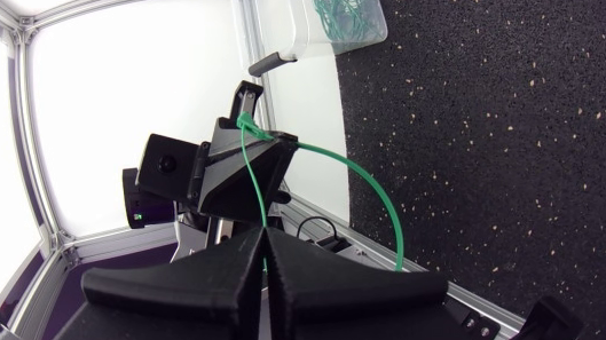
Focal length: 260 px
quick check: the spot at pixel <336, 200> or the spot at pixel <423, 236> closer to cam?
spot at pixel <423, 236>
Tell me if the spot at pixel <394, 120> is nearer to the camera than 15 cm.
Nope
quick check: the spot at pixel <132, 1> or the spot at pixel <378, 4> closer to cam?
spot at pixel <378, 4>
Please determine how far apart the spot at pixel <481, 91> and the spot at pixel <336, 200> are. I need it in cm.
41.2
